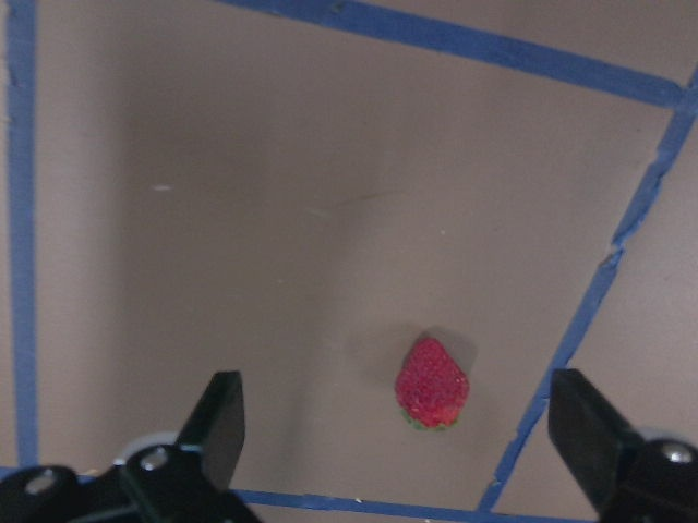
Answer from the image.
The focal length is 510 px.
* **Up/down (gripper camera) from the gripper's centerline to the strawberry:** Down
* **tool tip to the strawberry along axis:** 4.9 cm
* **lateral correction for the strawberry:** Right: 1.8 cm
